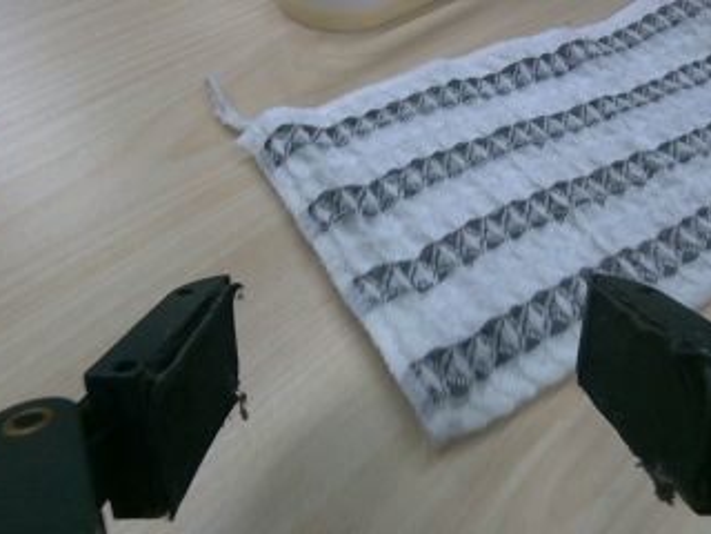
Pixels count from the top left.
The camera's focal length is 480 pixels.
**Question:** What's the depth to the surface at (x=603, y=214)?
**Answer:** About 0.175 m

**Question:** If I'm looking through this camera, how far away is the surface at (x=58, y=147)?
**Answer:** About 0.182 m

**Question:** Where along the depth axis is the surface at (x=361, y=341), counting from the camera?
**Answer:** About 0.143 m

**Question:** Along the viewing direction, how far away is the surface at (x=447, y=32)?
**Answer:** About 0.236 m

